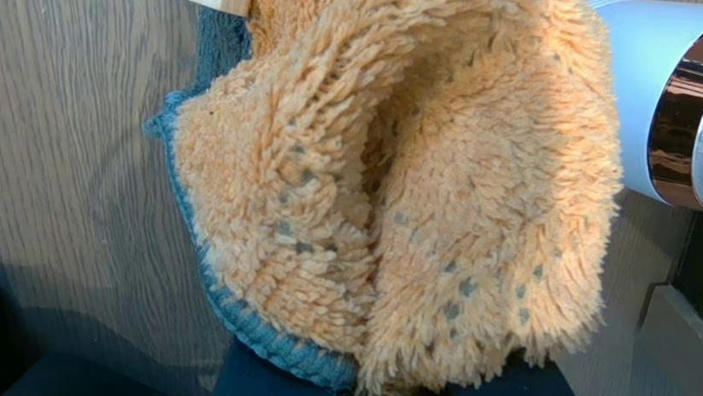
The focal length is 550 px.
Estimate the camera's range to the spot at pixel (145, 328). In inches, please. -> Roughly 19.3in.
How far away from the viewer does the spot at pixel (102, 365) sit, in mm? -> Somewhere near 506mm.
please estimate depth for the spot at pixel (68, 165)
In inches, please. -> Somewhere near 16.6in.
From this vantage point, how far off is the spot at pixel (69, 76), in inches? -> 15.4in, roughly.
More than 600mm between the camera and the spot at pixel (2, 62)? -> no
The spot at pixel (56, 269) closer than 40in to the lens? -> yes
